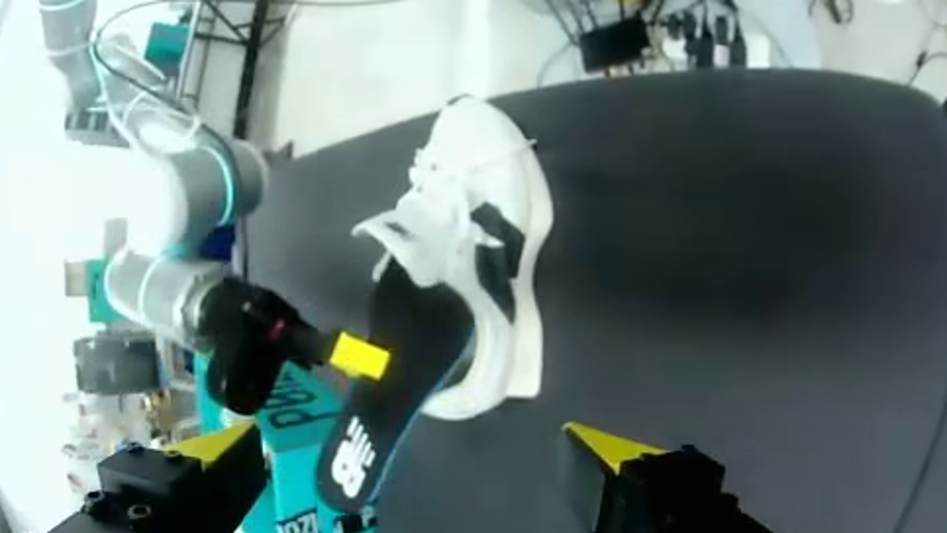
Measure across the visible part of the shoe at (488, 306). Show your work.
Real size ≈ 24.8 cm
Edges: (425, 145), (524, 396)
Size in the image = √((524 - 425)² + (396 - 145)²) = 270 px
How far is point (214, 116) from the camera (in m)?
2.88
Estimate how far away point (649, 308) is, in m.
0.28
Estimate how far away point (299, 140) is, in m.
2.35
